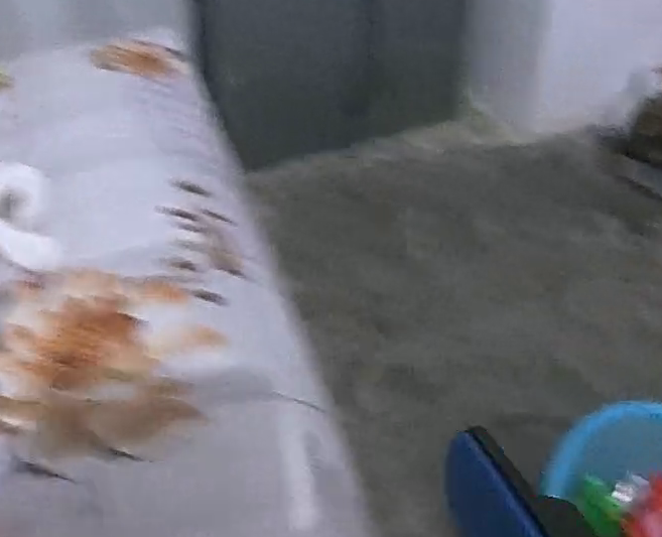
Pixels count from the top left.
Q: From the camera, how far is the spot at pixel (632, 21)?
A: ~1266 millimetres
Q: what's the real distance the spot at pixel (633, 366) to the bench at (82, 234)
A: ~851 millimetres
Q: Which is nearest the camera out of the spot at pixel (633, 366) and the bench at (82, 234)?
A: The bench at (82, 234)
